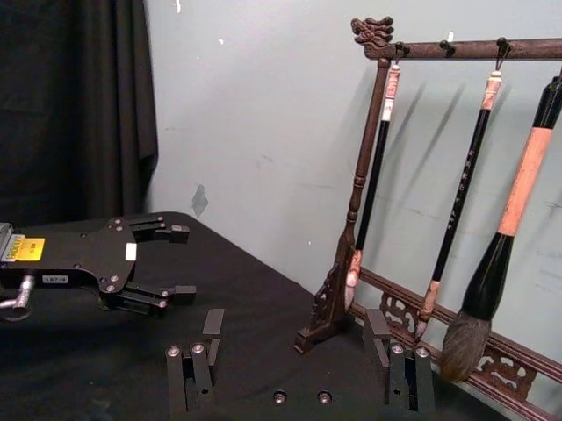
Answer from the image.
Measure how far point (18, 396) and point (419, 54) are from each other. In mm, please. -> 470 mm.
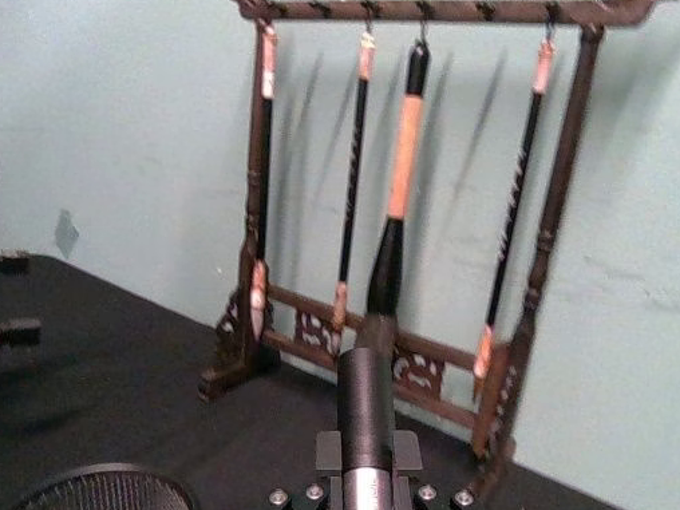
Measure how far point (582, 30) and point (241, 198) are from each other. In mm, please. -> 363 mm.
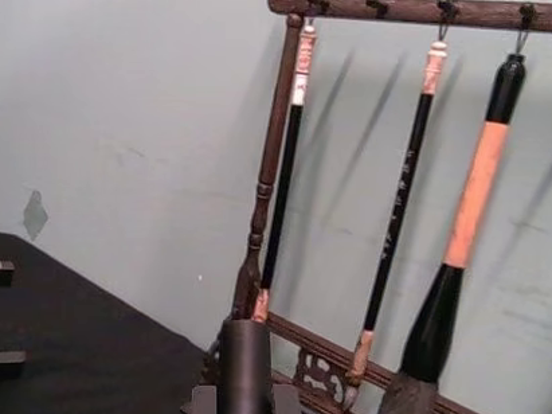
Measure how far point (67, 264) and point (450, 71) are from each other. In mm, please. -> 540 mm.
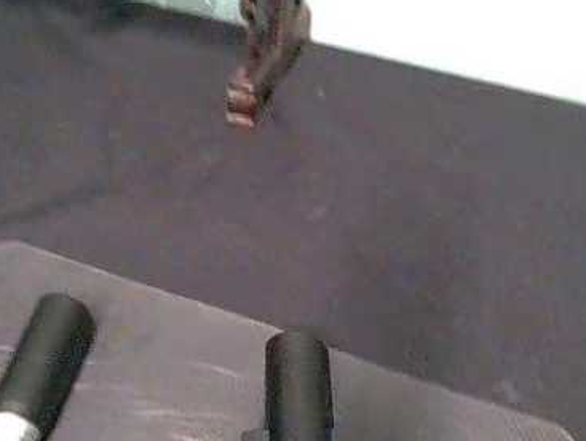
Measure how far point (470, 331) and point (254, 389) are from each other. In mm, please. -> 84 mm.
